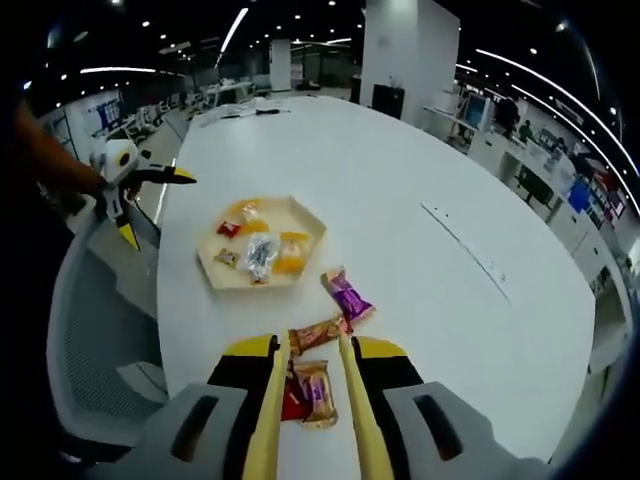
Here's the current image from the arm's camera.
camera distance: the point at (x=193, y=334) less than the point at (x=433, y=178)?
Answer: Yes.
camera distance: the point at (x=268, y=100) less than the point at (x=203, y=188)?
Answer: No.
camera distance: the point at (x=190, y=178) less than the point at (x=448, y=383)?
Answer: No.
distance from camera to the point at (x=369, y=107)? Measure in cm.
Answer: Somewhere near 260.7 cm.
